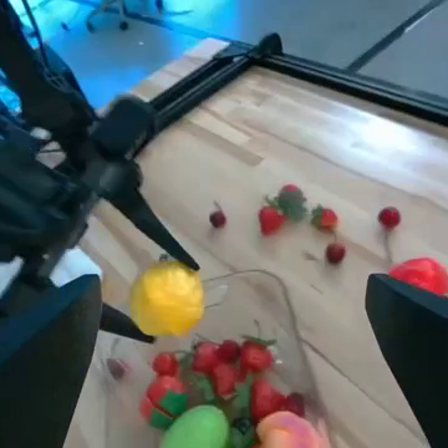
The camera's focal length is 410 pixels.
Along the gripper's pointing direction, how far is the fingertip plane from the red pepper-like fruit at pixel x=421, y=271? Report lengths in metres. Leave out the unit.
0.240
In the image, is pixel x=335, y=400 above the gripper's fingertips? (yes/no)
no
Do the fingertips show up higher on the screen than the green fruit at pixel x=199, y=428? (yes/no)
yes
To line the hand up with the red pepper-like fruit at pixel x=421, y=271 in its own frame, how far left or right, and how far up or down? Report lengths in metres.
0.188 right and 0.121 down
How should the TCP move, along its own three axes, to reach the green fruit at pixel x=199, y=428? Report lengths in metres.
0.017 left, 0.224 down and 0.158 forward
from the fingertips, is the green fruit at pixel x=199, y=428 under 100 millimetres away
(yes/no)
no
